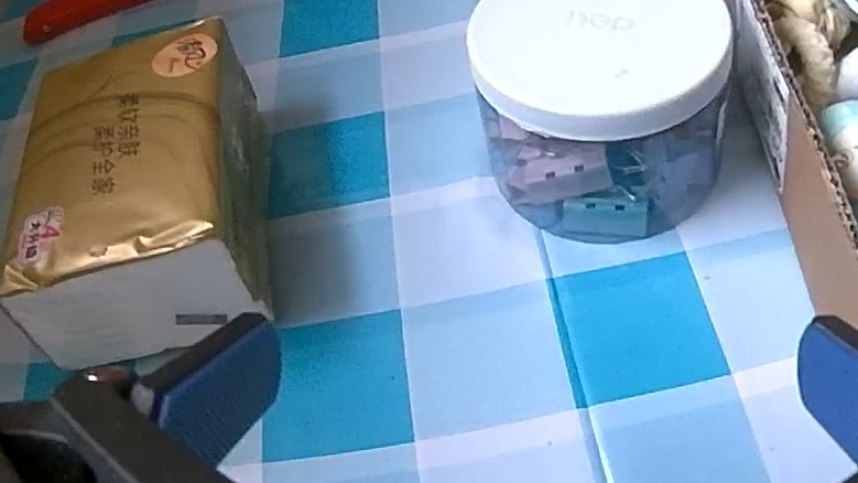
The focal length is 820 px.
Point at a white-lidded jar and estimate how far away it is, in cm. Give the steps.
Position in the image: (600, 57)
Edge pixels: (481, 107), (727, 82)
Apparent size = sqrt((727 - 481)^2 + (107 - 82)^2) = 247 px
True size: about 8.9 cm
Depth = focal length * true size / apparent size = 820 * 8.9 / 247 = 29.5 cm
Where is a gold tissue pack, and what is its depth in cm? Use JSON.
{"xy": [136, 242], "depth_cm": 25.6}
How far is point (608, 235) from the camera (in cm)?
31.6
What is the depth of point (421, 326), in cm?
29.7
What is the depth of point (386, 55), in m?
0.415
